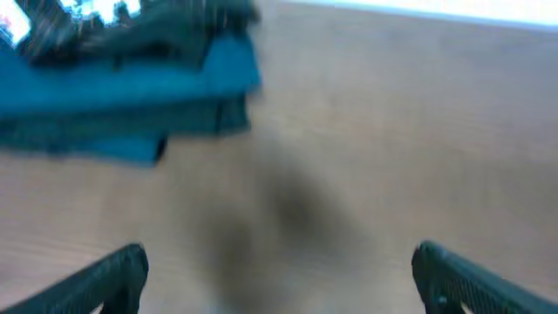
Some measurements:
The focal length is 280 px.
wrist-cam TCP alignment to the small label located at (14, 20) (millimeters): left by 207, then up by 72
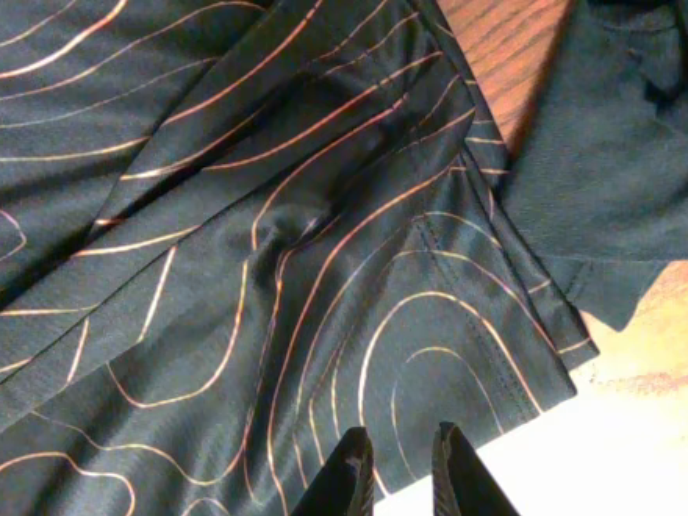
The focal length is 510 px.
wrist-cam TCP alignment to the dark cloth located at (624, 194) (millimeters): right by 65, then up by 33
